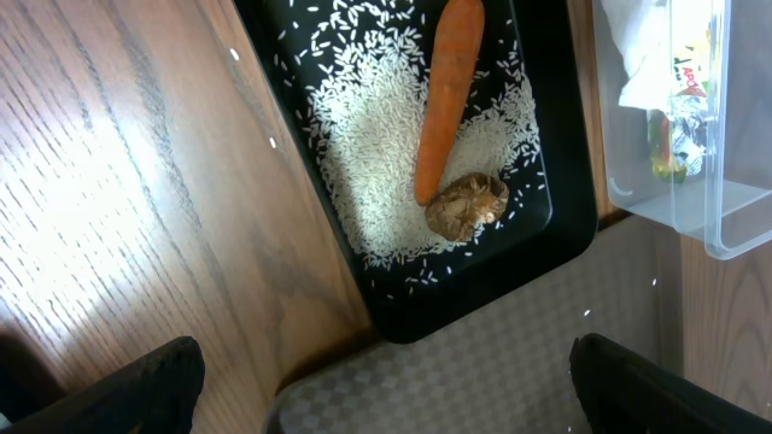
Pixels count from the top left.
(1) What two moves in the plane perpendicular to the gripper's axis would put the TCP in line with the carrot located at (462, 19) (millimeters)? Return JSON. Use signs: + is right and up.
Solution: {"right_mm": 44, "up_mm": 76}
(2) gripper to the shallow black tray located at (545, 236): go left or go right? Return JSON.
Solution: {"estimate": "right"}
(3) If we only count the gripper's forward direction, how far is the carrot from the fingertips (millimeters)? Return JSON.
Solution: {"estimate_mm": 192}
(4) How far must I push the gripper forward so the fingertips line up with the shallow black tray (millimeters)? Return JSON.
Solution: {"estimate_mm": 218}
